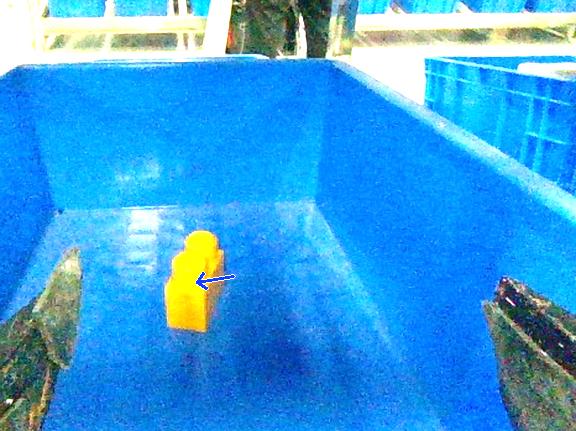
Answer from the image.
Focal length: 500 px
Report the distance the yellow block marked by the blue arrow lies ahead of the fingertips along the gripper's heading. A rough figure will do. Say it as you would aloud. twenty-one centimetres
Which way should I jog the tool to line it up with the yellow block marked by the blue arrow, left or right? left
